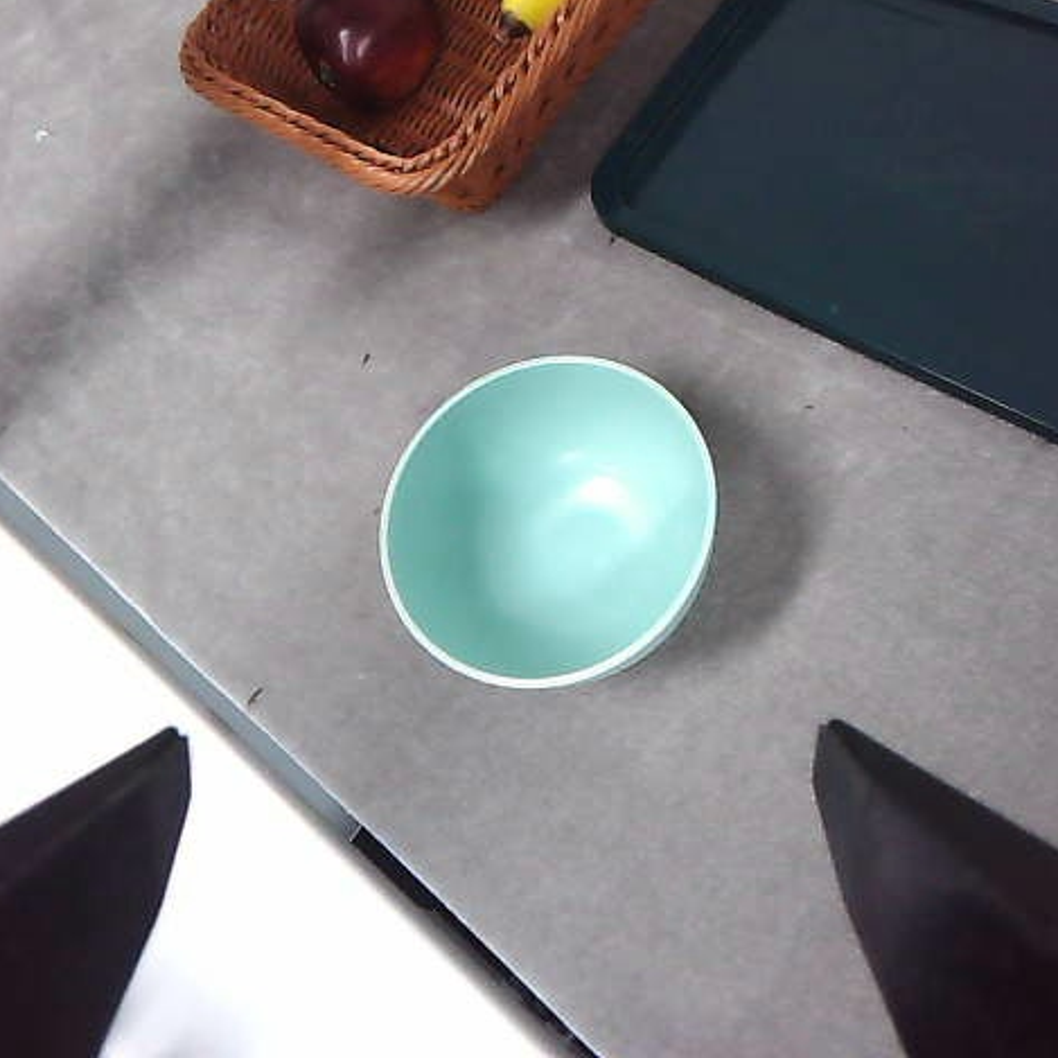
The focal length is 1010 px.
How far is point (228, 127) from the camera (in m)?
0.550
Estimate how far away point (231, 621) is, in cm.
43.6
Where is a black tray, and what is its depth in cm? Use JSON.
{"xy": [944, 168], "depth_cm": 39.6}
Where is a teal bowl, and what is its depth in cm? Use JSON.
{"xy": [547, 517], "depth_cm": 39.9}
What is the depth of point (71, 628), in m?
0.463
